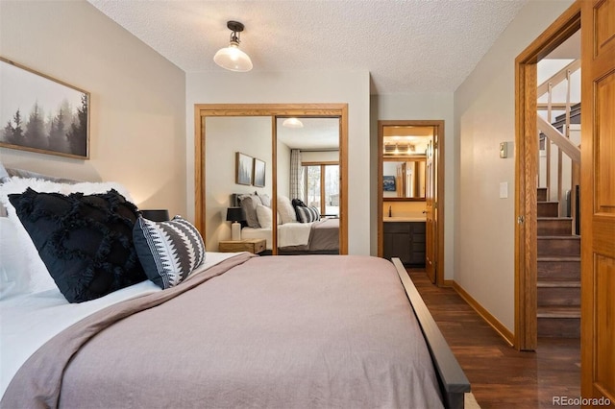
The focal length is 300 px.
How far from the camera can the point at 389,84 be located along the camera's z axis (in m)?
3.59

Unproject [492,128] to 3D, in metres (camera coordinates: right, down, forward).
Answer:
(1.65, -0.68, 2.70)

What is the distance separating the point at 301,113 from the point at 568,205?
10.8 feet

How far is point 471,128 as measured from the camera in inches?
127

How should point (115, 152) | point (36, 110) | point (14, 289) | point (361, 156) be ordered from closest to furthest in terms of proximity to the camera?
point (14, 289), point (36, 110), point (115, 152), point (361, 156)

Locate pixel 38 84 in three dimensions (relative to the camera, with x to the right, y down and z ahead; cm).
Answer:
(-156, -70, 176)

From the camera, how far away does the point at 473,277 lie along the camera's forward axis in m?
3.16

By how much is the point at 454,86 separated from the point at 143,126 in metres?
3.45

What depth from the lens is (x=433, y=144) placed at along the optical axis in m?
4.05

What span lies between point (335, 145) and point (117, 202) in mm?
2333

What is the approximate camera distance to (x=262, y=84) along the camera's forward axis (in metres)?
3.30

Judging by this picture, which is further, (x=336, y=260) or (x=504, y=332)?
(x=504, y=332)

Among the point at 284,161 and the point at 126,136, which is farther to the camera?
the point at 284,161

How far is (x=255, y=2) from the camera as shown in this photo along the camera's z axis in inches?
84.0

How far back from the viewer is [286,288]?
1311 millimetres

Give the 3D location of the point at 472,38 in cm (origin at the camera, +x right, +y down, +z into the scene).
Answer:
(142, -142, 260)

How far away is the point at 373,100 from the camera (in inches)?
155

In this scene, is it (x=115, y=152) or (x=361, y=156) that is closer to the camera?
(x=115, y=152)

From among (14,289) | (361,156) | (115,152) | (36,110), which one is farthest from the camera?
(361,156)

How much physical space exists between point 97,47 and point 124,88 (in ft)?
1.06

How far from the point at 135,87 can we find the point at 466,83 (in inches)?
133

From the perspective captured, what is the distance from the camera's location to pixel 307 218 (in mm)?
3564

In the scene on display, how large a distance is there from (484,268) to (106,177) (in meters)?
3.35
